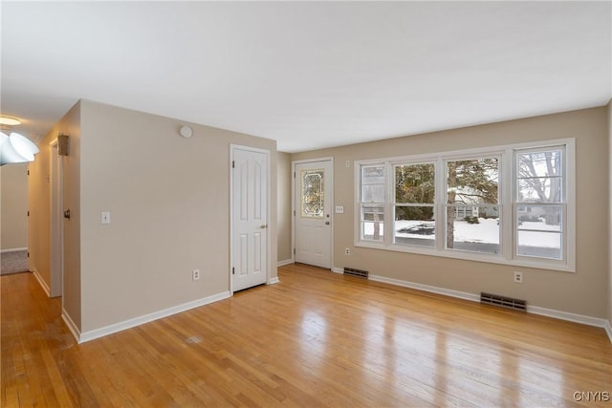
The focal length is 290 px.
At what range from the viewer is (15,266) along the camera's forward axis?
545 cm

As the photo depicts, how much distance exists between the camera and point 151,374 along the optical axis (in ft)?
7.19

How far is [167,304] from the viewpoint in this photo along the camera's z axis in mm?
3307

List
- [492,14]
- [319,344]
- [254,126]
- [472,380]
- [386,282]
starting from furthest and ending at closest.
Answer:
[386,282] → [254,126] → [319,344] → [472,380] → [492,14]

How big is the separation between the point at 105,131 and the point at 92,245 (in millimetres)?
1124

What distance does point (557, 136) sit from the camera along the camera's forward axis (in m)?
3.16

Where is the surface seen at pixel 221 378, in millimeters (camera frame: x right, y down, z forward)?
(-630, 1302, 2129)

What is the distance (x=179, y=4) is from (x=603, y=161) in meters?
4.02

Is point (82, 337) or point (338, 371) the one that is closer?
point (338, 371)

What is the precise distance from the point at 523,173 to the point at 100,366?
15.5ft

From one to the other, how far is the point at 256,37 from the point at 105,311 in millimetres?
2894

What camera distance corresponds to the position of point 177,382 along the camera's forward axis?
6.85 feet

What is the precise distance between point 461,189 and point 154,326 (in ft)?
13.5

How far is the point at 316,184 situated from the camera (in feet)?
18.2

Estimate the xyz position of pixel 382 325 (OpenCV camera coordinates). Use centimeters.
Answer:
(81, 128, 301)

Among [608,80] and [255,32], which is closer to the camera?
[255,32]

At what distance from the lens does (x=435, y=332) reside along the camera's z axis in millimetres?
2838

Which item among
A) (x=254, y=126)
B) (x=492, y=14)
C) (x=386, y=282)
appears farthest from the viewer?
(x=386, y=282)

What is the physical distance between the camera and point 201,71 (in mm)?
2139

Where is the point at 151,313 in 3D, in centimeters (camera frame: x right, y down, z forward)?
(-171, 121, 316)

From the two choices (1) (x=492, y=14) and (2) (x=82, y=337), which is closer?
(1) (x=492, y=14)

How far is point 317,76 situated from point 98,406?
2745 mm

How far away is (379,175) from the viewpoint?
474 cm
